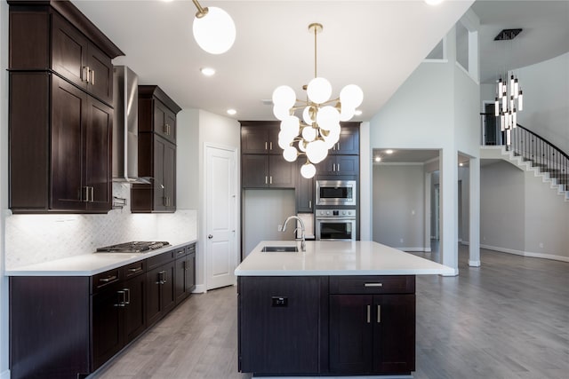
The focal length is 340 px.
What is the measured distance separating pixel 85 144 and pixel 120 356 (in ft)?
6.04

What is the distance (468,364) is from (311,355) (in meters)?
1.40

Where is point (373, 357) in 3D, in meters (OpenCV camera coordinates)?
(0.65, 1.21, 2.47)

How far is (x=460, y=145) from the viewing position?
674cm

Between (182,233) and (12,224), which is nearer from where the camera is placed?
(12,224)

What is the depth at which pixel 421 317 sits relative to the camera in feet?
13.2

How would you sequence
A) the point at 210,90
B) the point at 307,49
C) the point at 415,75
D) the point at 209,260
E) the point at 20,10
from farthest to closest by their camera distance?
the point at 415,75 > the point at 209,260 > the point at 210,90 > the point at 307,49 > the point at 20,10

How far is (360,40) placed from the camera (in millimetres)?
2955

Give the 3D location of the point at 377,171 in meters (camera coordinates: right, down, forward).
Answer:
(2.63, -0.50, 9.68)

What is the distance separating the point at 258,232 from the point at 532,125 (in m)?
8.24

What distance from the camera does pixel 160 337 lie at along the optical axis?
341cm

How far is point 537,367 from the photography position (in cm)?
278

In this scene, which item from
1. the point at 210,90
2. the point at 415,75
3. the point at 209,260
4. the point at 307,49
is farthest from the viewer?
the point at 415,75

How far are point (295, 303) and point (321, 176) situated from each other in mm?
3594

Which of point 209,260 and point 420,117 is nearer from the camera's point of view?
point 209,260

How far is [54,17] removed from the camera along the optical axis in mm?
2402

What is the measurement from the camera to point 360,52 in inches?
126

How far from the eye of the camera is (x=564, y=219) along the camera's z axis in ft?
26.1

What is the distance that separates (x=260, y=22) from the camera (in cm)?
269

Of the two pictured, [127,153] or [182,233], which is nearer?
[127,153]

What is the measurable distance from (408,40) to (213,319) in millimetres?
3515

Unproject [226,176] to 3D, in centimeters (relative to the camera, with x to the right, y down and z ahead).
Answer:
(-96, -22, 562)

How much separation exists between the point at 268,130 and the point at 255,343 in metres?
4.11
